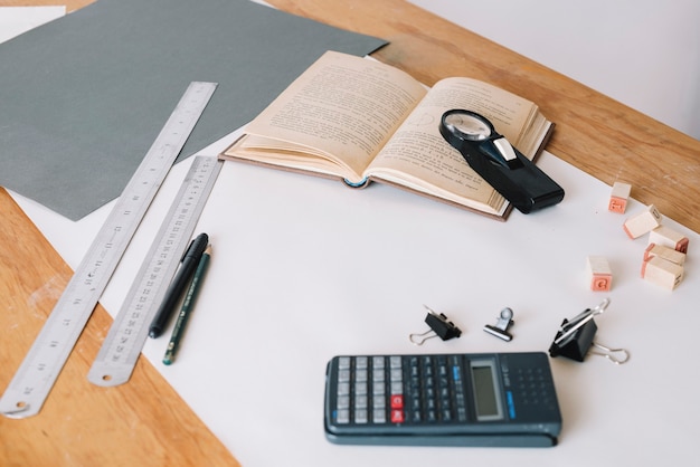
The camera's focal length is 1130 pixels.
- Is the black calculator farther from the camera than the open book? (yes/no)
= no
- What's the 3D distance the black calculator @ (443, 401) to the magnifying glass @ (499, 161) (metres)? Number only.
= 0.254
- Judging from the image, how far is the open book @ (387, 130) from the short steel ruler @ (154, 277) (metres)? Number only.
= 0.254
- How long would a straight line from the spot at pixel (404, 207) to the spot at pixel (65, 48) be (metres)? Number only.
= 0.444
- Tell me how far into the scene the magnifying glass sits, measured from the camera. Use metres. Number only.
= 0.961
